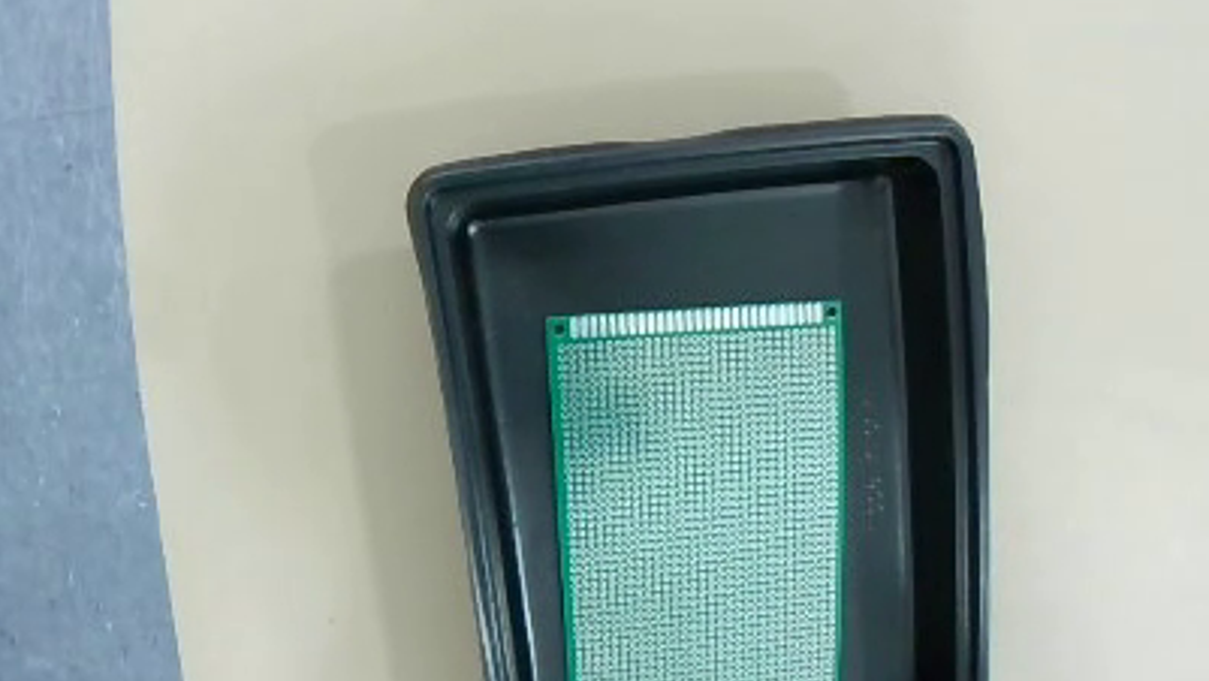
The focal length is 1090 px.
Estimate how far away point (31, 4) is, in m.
1.026
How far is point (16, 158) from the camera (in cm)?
106.8
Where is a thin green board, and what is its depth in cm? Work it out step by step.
Location: (694, 414)
Opposite edges: (558, 525), (841, 508)
Size in the image = √((841 - 558)² + (525 - 508)²) = 284 px
True size ≈ 7.9 cm
Depth = focal length · true size / size in the image = 1090 · 7.9 / 284 = 30.3 cm
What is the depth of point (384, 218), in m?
0.272
